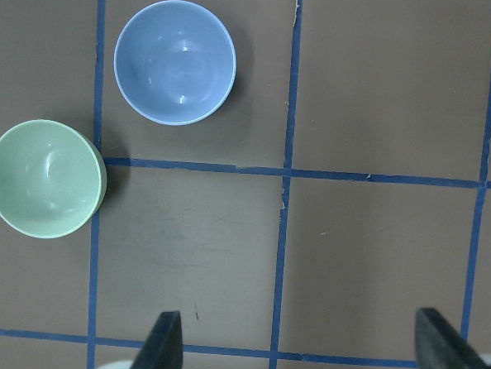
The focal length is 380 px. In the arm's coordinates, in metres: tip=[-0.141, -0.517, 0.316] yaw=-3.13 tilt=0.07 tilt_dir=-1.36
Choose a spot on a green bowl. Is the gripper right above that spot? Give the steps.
Green bowl: pixel (51, 167)
Where the gripper would land: (281, 215)
Gap right in the picture ≈ -0.286 m
Gap up in the picture ≈ 0.068 m
Picture right, in the arm's axes = (cos(yaw), sin(yaw)) = (cos(-3.13), sin(-3.13)) = (-1.000, -0.012)
Picture up, in the arm's axes = (-sin(yaw), cos(yaw)) = (0.012, -1.000)
Move = gap right × picture right + gap up × picture up = -0.286 × (-1.000, -0.012) + 0.068 × (0.012, -1.000) = (0.287, -0.065) m
Goal = tip + move = (-0.141, -0.517) + (0.287, -0.065) = (0.146, -0.582) m
Distance to move = √(0.287² + (-0.065)²) = 0.294 m
Lined up (within 0.02 m)? 0.294 ≥ 0.02, so no
